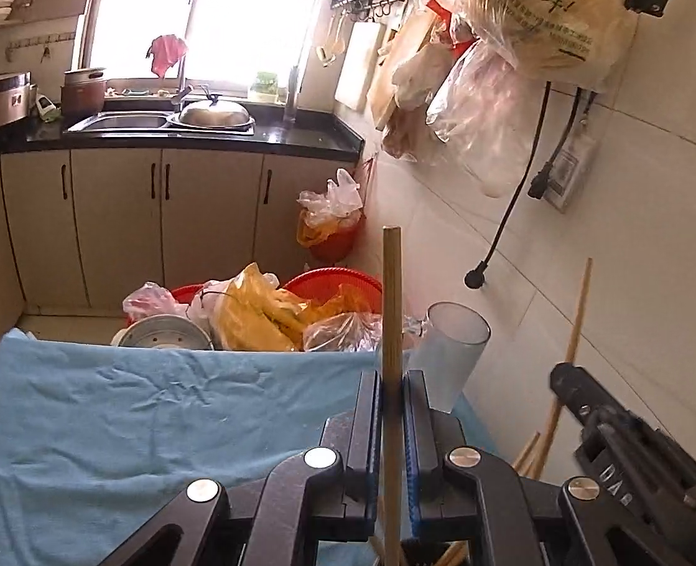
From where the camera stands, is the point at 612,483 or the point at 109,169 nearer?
the point at 612,483

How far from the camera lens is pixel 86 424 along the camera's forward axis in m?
0.35

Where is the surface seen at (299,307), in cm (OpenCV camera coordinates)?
(-11.3, 5.7, 88.1)

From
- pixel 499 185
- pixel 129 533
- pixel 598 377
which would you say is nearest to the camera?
pixel 129 533

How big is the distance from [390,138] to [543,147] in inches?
19.47

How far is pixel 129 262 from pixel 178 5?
1208 millimetres

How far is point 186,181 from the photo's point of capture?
1.23m

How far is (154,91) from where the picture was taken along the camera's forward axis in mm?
1509

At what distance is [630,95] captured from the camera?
0.35m

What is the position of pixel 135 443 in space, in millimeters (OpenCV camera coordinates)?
(-244, 177, 355)

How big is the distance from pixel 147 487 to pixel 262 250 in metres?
1.20

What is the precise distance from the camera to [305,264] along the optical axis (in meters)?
1.54

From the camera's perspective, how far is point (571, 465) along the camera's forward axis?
0.44 metres

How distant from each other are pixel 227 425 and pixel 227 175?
1.05 meters

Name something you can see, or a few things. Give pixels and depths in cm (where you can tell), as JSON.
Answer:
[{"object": "white tiled wall", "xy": [675, 242], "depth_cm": 31.6}, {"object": "wrinkled light-blue cloth", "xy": [116, 429], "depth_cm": 36.2}, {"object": "clear empty drinking glass", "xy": [453, 351]}]

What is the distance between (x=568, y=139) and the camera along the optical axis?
0.46m

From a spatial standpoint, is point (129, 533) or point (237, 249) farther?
point (237, 249)

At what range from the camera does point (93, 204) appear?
1.16m
